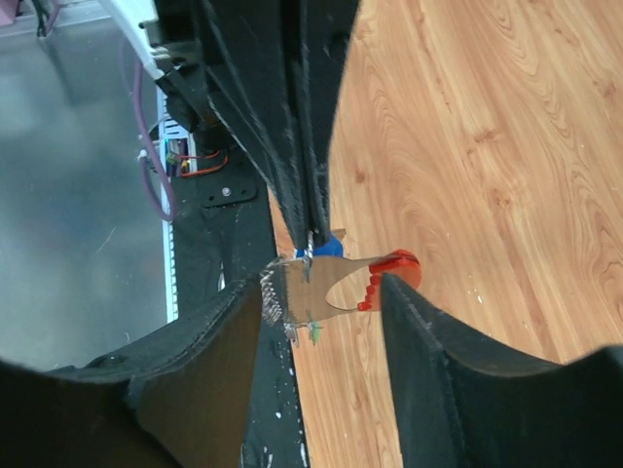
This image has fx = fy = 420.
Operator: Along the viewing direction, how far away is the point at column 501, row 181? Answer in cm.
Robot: 49.8 centimetres
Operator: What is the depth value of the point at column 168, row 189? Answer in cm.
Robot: 52.3 centimetres
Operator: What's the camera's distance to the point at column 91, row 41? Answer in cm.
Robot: 62.8 centimetres
